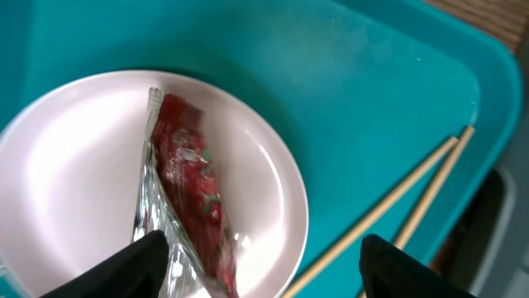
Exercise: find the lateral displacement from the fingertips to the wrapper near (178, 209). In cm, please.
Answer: 4.3 centimeters to the left
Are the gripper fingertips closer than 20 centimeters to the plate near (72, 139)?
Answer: yes
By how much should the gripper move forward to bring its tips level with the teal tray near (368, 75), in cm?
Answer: 9.9 centimeters
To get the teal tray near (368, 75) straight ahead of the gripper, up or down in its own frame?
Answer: up
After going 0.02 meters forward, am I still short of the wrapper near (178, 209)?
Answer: yes
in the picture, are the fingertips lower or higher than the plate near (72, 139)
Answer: lower
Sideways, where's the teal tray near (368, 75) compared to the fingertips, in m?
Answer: 0.064 meters to the right
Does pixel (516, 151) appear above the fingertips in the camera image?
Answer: yes
